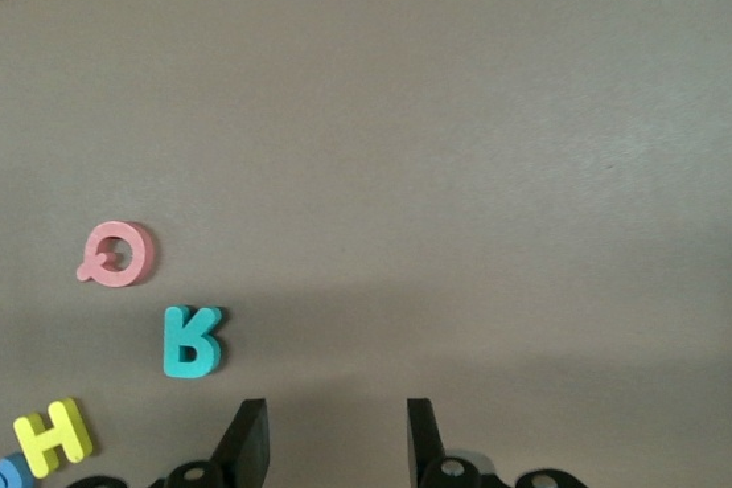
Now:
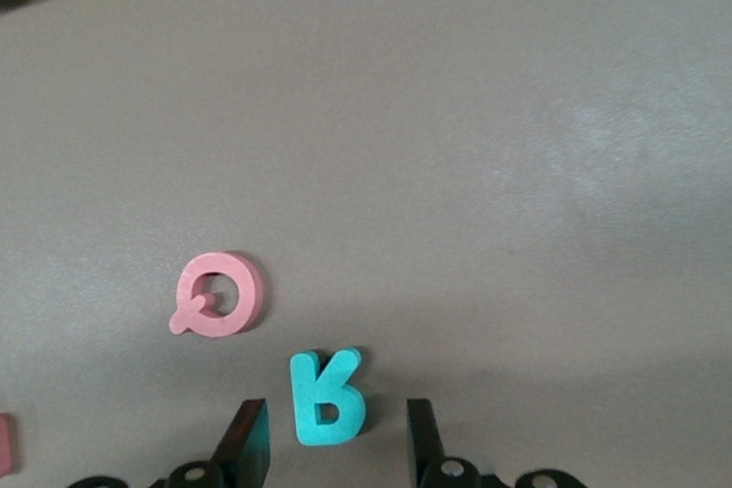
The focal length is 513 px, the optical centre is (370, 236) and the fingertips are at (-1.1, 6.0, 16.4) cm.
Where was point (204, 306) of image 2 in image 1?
[105, 261]
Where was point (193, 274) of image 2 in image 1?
[99, 236]
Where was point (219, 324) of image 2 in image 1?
[115, 277]
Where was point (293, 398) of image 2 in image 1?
[164, 340]
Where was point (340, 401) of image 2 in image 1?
[198, 346]
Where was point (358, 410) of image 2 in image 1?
[212, 354]
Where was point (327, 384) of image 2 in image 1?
[190, 332]
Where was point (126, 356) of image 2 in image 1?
[41, 293]
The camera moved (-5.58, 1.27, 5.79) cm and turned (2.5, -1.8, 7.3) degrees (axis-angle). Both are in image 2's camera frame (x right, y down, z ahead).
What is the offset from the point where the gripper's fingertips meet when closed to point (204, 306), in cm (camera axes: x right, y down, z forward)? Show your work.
Match in image 1: (105, 261)
Lens distortion: small
With the camera's turn undone = (105, 261) rotated by (-2.5, 1.8, -7.3) degrees = (131, 315)
Shift in x = 131 - 204 = -73 px
Pixels from centre = 131 - 370 = -239 px
Depth = (focal length × move right - pixels from centre × move ahead) / shift = (513 × (-5.58) - (-239) × 5.79) / (-73) = (-2862.54 - (-1383.81)) / (-73) = -1478.73 / (-73) = 20.3 cm
Right of the camera = (x - centre x) × depth / focal length = (204 - 370) × 20.3 / 513 = -6.6 cm
Down from the camera = (y - centre y) × depth / focal length = (306 - 236) × 20.3 / 513 = 2.8 cm
From the fingertips = (right, down, depth) - fingertips = (-6.6, 2.8, 20.3) - (-1.1, 6.0, 16.4) = (-5.5, -3.2, 3.9) cm
Between the fingers? no
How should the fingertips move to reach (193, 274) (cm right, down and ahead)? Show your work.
Match in image 1: (99, 236)
Lens distortion: small
With the camera's turn undone = (99, 236) rotated by (-2.5, 1.8, -7.3) degrees = (122, 291)
Shift in x = 122 - 193 = -71 px
Pixels from centre = 122 - 370 = -248 px
Depth = (focal length × move right - pixels from centre × move ahead) / shift = (513 × (-5.58) - (-248) × 5.79) / (-71) = (-2862.54 - (-1435.92)) / (-71) = -1426.62 / (-71) = 20.1 cm
Right of the camera = (x - centre x) × depth / focal length = (193 - 370) × 20.1 / 513 = -6.9 cm
Down from the camera = (y - centre y) × depth / focal length = (274 - 236) × 20.1 / 513 = 1.5 cm
From the fingertips = (right, down, depth) - fingertips = (-6.9, 1.5, 20.1) - (-1.1, 6.0, 16.4) = (-5.8, -4.5, 3.7) cm
Between the fingers? no
